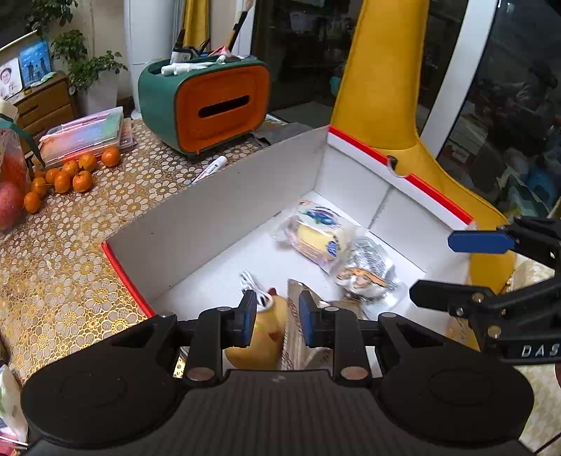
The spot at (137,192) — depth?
34.3 centimetres
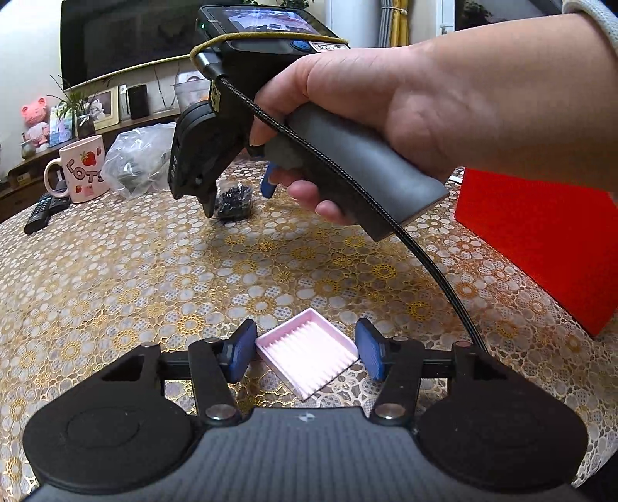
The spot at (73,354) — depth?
14.5 centimetres
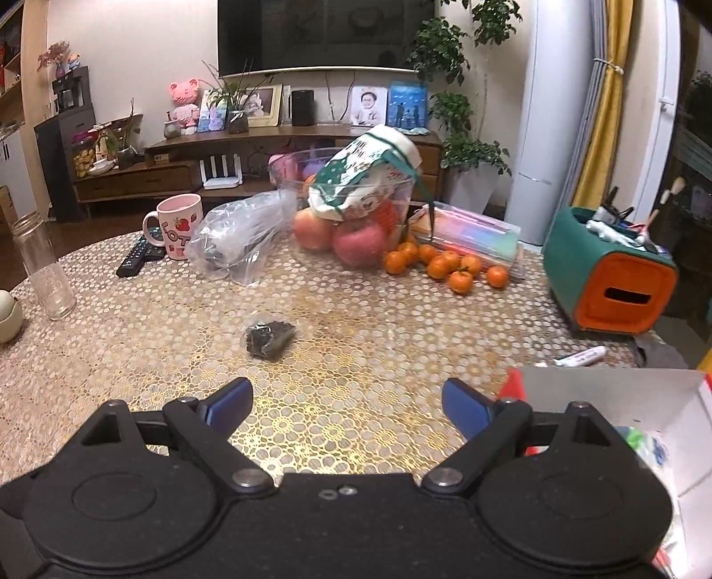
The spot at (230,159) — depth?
175.2 centimetres
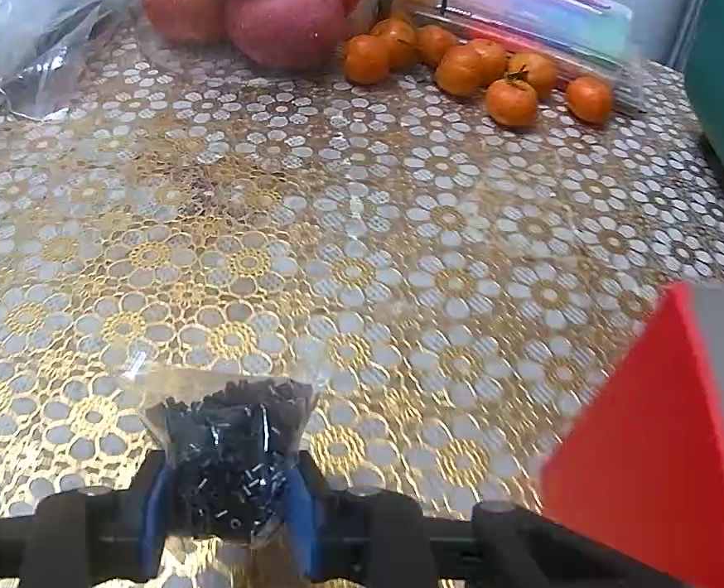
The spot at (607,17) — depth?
43.3 centimetres
